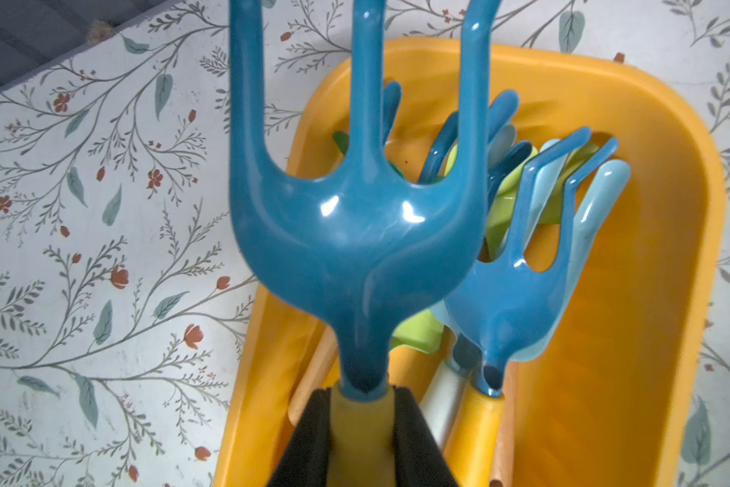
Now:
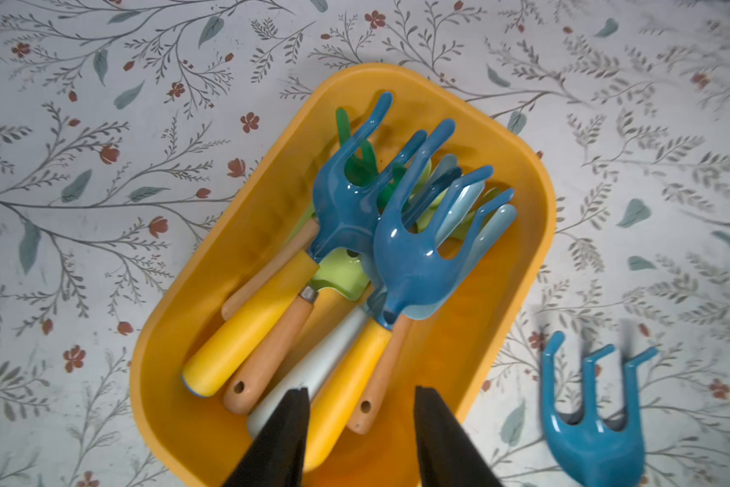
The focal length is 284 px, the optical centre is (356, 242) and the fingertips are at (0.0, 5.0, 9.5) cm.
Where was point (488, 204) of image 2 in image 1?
[580, 170]
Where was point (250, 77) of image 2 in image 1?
[222, 128]
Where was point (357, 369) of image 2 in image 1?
[473, 457]
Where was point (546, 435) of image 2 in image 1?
out of view
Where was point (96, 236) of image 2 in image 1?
[140, 368]
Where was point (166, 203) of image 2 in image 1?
[192, 307]
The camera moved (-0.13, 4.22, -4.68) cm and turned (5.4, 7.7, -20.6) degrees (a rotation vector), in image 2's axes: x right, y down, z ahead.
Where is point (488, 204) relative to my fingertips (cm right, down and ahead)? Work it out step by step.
Same point in image 1: (580, 170)
Lens distortion: small
Corrected for the turn = (580, 170) rotated by (-5.4, -7.7, 20.6) degrees = (528, 271)
Parallax in y = 271 − 204 = 67 px
Pixels from centre = 271 − 242 = 29 px
Depth = (focal length × move down − pixels from centre × move ahead) ÷ parallax = (284 × 4.22 − 29 × (-4.68)) ÷ 67 = (1198.48 − (-135.72)) ÷ 67 = 1334.2 ÷ 67 = 19.9 cm
Right of the camera ≈ 9.3 cm
Down from the camera ≈ -2.5 cm
Offset = (right, down, depth) − fingertips = (9.3, -2.5, 19.9) − (0.0, 5.0, 9.5) = (9.3, -7.5, 10.4) cm
Between the fingers? no
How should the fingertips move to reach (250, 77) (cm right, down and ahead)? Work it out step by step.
Same point in image 1: (222, 128)
Lens distortion: small, but non-square pixels can throw off triangulation
Depth by eye ≈ 24.8 cm
Right of the camera ≈ -9.3 cm
Down from the camera ≈ -13.5 cm
Offset = (right, down, depth) − fingertips = (-9.3, -13.5, 24.8) − (0.0, 5.0, 9.5) = (-9.3, -18.5, 15.3) cm
Between the fingers? no
